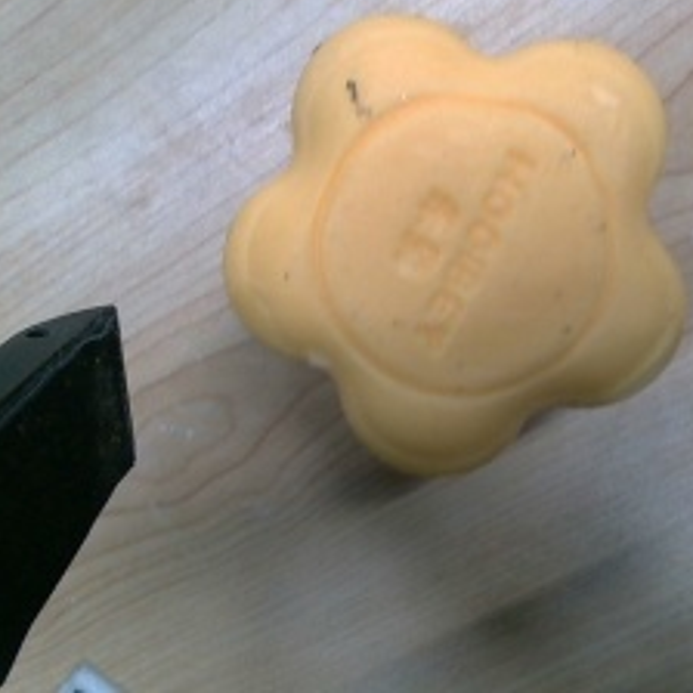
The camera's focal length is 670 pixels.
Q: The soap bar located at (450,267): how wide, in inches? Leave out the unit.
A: 2
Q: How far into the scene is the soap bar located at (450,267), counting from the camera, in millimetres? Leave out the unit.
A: 86
